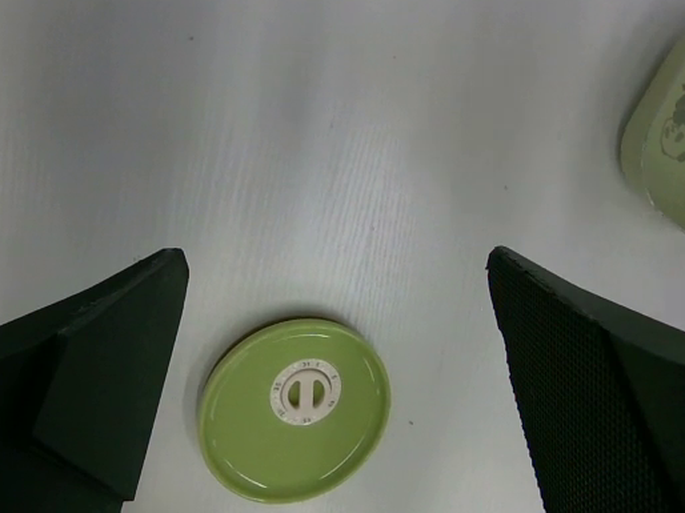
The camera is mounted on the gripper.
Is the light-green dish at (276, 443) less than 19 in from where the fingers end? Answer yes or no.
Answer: Yes.
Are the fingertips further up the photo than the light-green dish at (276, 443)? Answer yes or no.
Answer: Yes.
